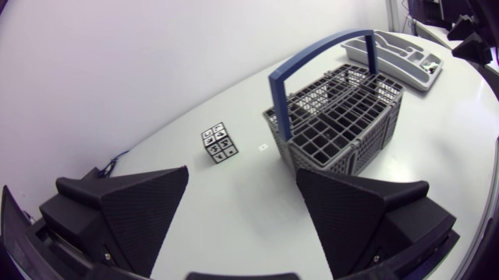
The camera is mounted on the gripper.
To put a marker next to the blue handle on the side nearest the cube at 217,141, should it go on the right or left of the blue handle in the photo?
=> Left
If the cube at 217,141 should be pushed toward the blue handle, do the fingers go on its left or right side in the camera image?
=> Left
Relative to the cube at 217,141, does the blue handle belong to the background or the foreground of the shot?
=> The foreground
